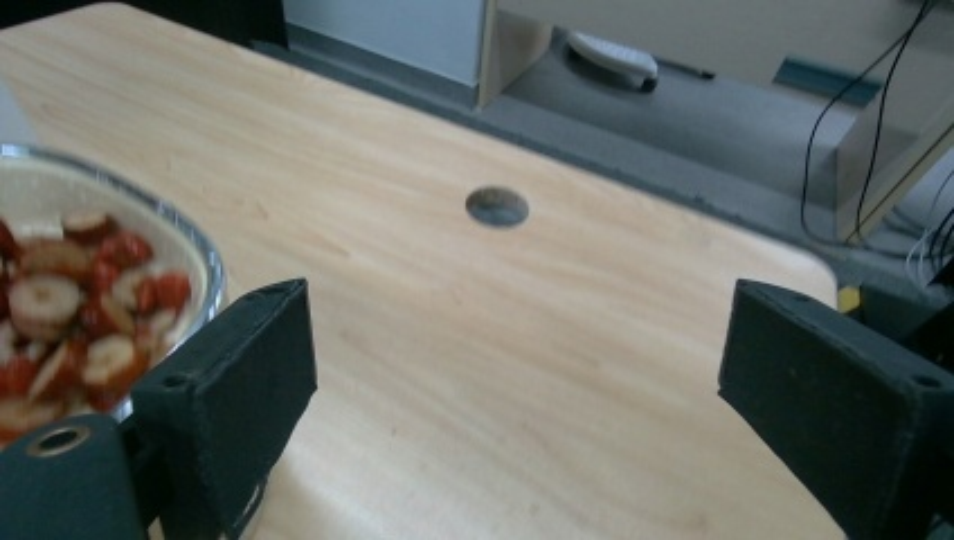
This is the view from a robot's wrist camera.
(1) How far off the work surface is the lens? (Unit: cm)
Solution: 24.4 centimetres.
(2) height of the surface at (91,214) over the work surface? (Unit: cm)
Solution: 11.5 centimetres.
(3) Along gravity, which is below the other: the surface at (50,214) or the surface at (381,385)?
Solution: The surface at (381,385).
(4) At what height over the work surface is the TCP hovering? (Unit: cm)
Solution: 15.8 centimetres.
